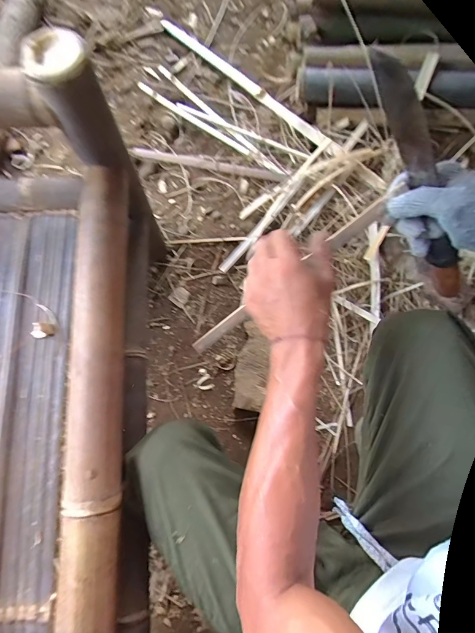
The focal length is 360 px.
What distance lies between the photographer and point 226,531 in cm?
42.2

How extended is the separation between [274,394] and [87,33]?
3.853ft

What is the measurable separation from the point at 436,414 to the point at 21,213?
618 millimetres

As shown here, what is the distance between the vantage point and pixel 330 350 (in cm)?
77.6

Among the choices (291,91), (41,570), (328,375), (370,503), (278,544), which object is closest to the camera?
(278,544)

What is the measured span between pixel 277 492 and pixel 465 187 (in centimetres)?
34.2

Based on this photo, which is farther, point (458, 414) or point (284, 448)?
point (458, 414)

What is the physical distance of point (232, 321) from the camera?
0.505 meters

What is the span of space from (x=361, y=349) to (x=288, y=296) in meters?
0.483

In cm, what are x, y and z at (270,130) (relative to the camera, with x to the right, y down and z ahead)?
(8.3, -46.9, 90.9)

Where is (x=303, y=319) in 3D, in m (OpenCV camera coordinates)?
(0.063, 0.003, 0.342)

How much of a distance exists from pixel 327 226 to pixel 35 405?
25.95 inches

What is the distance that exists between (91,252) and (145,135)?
56.5 cm

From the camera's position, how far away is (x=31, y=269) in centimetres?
50.0

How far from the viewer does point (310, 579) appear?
0.289 m

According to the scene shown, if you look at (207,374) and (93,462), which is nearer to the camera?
(93,462)

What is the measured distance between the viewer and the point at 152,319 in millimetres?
822

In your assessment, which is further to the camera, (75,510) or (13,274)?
(13,274)

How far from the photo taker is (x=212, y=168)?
872 millimetres

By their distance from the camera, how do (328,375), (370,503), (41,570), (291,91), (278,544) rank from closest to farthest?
(278,544), (41,570), (370,503), (328,375), (291,91)

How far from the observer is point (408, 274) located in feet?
2.487

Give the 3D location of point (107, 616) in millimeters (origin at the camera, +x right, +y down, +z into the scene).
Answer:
(-142, 328, 394)

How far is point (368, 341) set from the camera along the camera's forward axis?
76.5 centimetres
